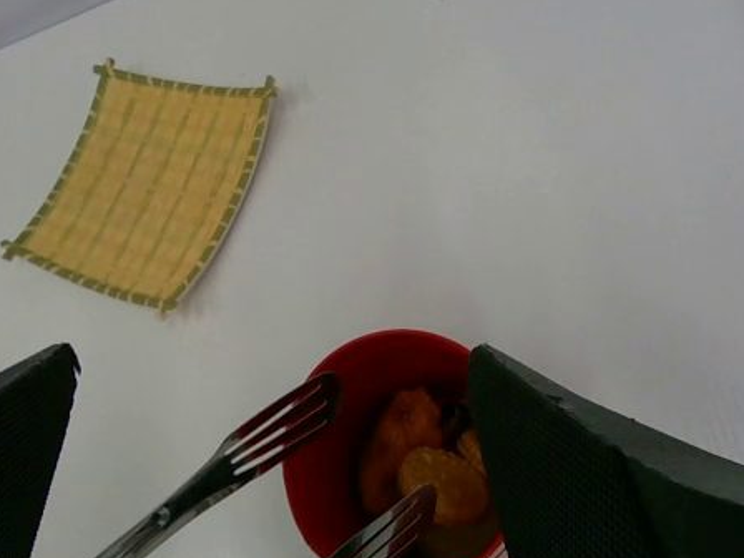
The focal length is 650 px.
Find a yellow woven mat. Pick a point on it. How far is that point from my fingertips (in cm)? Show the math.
Where the fingertips would meet: pixel (265, 353), depth ≈ 14.9 cm
Yellow woven mat: pixel (151, 185), depth ≈ 58.8 cm
Ahead = object depth - fingertip depth = 58.8 - 14.9 = 43.9 cm
Right of the fingertips ≈ -11.4 cm
Down from the fingertips ≈ -9.2 cm
Total distance = √(ahead² + right² + down²) = √(43.9² + (-11.4)² + (-9.2)²) = 46.3 cm
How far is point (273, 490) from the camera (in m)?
0.440
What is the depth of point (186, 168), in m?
0.578
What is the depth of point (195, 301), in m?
0.525
